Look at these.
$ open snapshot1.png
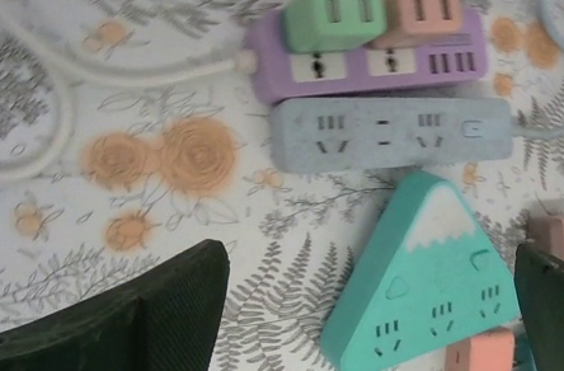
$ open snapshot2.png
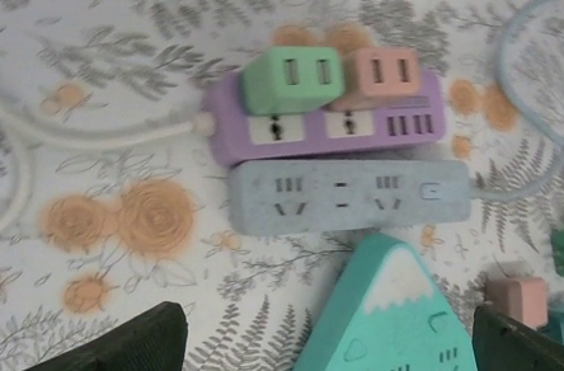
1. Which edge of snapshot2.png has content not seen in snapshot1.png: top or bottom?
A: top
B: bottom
A
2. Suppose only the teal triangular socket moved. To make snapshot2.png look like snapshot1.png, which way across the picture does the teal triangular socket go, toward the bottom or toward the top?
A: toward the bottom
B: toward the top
B
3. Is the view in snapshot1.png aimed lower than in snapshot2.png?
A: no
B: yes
B
